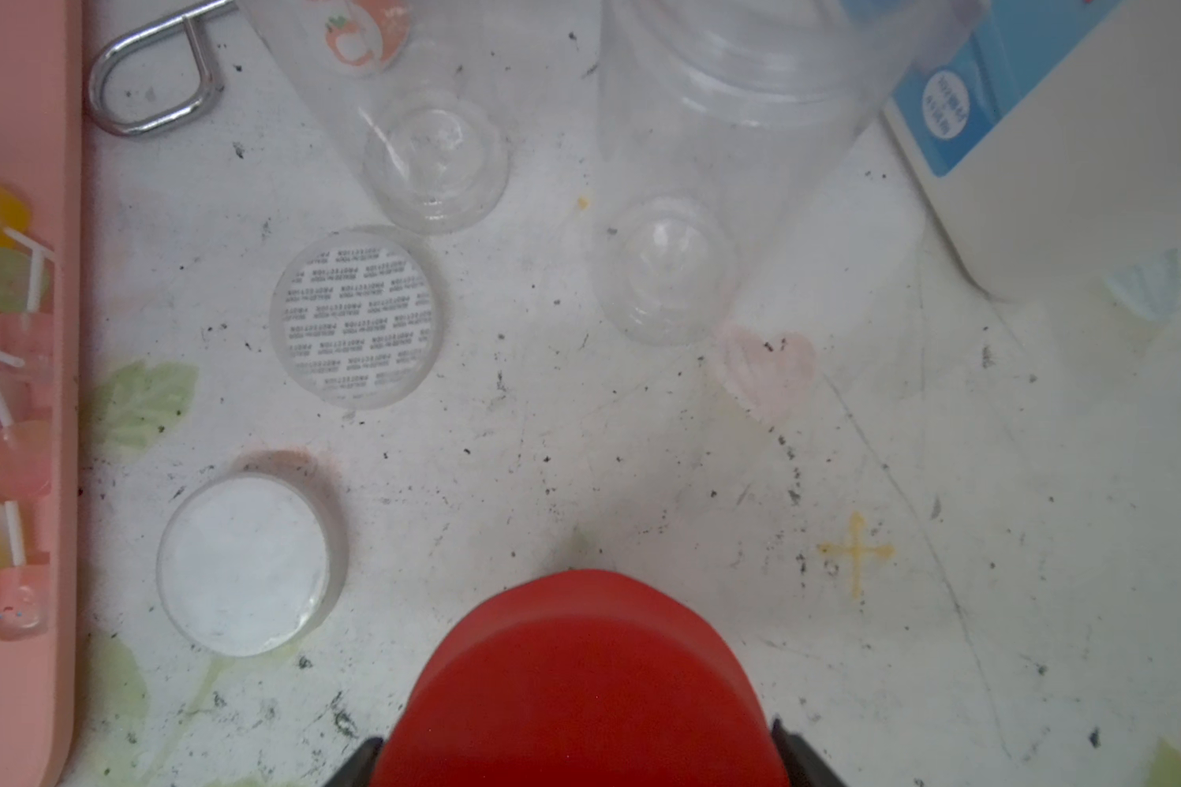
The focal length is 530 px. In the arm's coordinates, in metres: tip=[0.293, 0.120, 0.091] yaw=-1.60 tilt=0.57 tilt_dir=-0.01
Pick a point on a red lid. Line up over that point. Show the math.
Red lid: pixel (583, 774)
Where the gripper would land: (585, 758)
Error right in the image: about 0.000 m
Error up in the image: about 0.008 m (as if seen from straight overhead; perspective puts the point's pixel below the landing spot)
Image right, in the arm's axes = (cos(yaw), sin(yaw)) = (cos(-1.60), sin(-1.60)) = (-0.029, -1.000)
Image up, in the arm's axes = (-sin(yaw), cos(yaw)) = (1.000, -0.029)
Move = error right * image right + error up * image up = 0.000 * (-0.029, -1.000) + 0.008 * (1.000, -0.029) = (0.008, 0.000) m
New position = tip + move = (0.293, 0.120) + (0.008, 0.000) = (0.301, 0.120) m
Length of the move = sqrt(0.008^2 + 0.000^2) = 0.008 m
Lined up to begin with (within 0.02 m)? 0.008 < 0.02, so yes
